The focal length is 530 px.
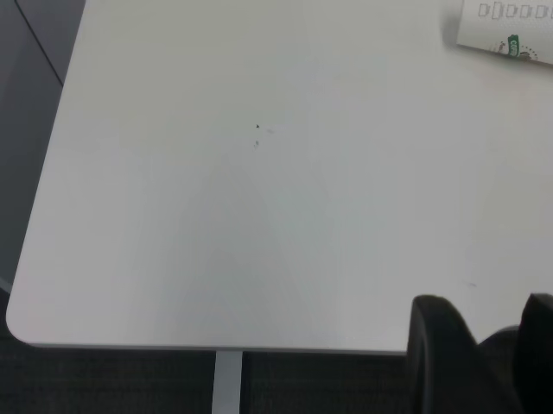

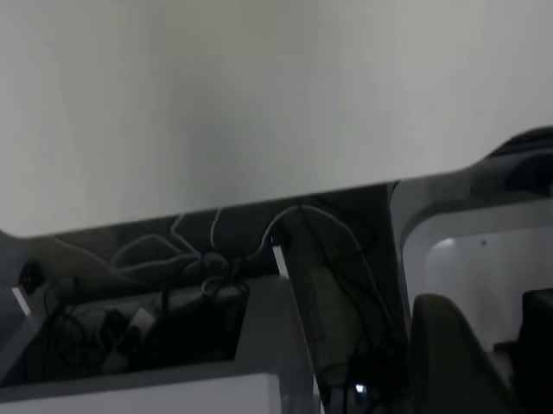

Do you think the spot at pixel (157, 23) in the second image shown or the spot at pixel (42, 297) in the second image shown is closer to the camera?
When the spot at pixel (157, 23) in the second image shown and the spot at pixel (42, 297) in the second image shown are compared by distance to the camera, the closer is the spot at pixel (157, 23) in the second image shown.

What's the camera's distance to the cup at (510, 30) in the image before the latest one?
The camera is separated from the cup at (510, 30) in the image before the latest one by 58.6 cm.

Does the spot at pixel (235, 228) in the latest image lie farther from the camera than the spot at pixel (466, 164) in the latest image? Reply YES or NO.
YES

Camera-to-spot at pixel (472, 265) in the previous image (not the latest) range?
The camera's distance to the spot at pixel (472, 265) in the previous image (not the latest) comes out to 49.2 cm.

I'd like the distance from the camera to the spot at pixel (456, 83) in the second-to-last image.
Seen from the camera, the spot at pixel (456, 83) in the second-to-last image lies at a depth of 58.7 cm.

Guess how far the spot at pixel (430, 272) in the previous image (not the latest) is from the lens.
The distance from the camera to the spot at pixel (430, 272) in the previous image (not the latest) is 49.0 cm.

